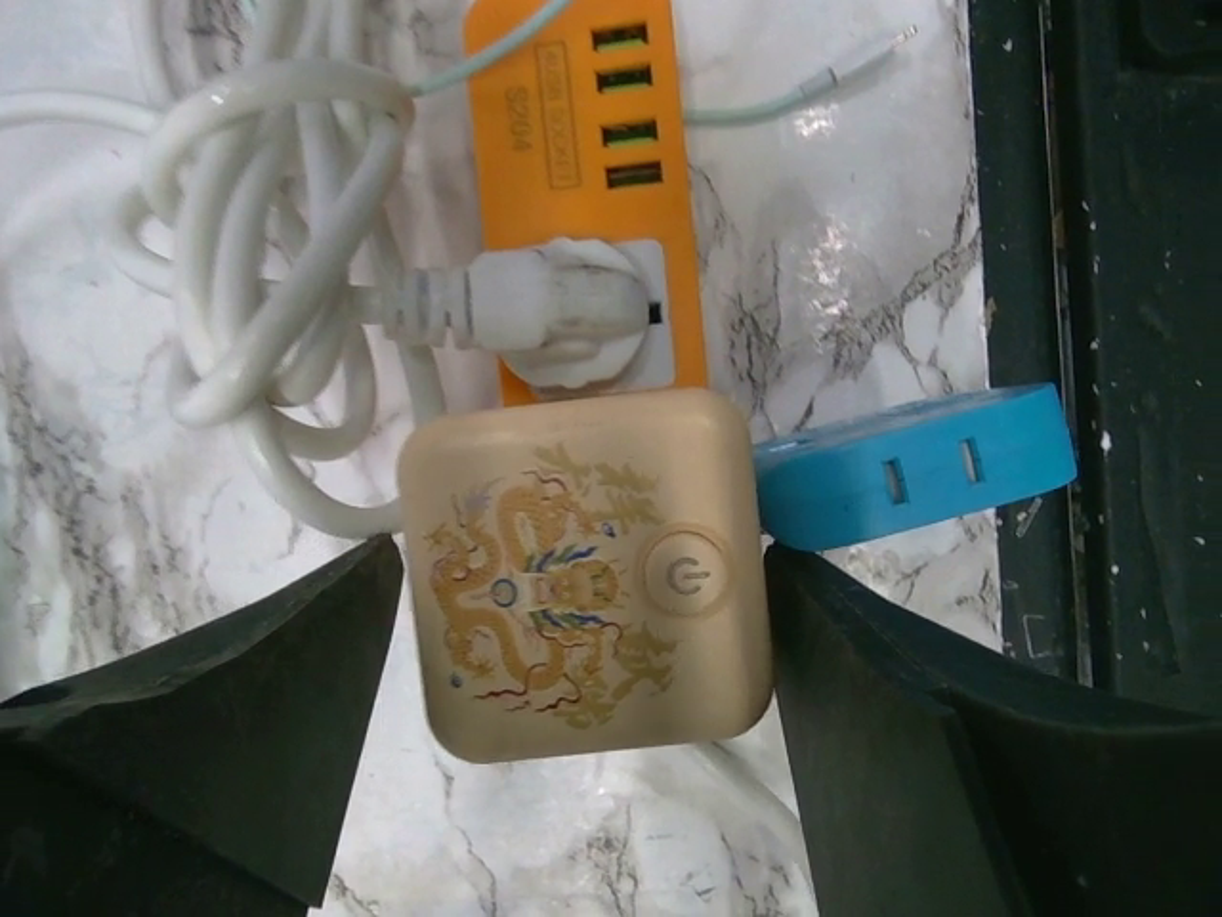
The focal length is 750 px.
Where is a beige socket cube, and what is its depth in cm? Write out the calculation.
Pixel: (583, 533)
Endpoints: (569, 402), (603, 750)
Apparent span = sqrt((603 - 569)**2 + (750 - 402)**2) = 350 px
True span ~ 5.5 cm
Depth = focal length * true span / apparent span = 750 * 5.5 / 350 = 11.8 cm
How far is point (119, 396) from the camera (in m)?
0.213
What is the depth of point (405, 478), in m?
0.118
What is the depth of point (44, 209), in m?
0.211
